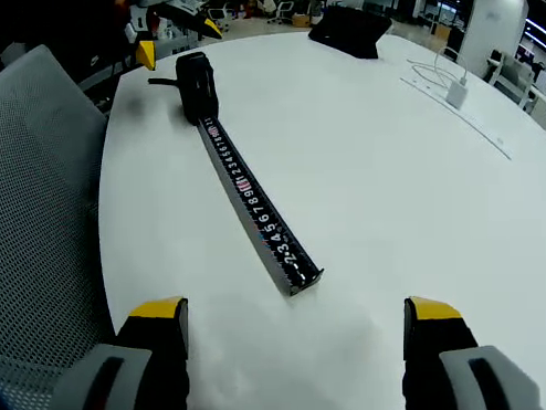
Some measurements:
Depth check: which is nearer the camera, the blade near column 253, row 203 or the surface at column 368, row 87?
That's the blade near column 253, row 203.
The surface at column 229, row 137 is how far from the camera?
About 24.7 centimetres.
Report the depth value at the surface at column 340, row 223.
Maybe 19.6 centimetres.
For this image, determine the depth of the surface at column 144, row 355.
5.9 centimetres or so.
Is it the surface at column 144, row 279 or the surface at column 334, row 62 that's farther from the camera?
The surface at column 334, row 62 is more distant.
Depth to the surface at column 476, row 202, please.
About 20.5 centimetres from the camera.
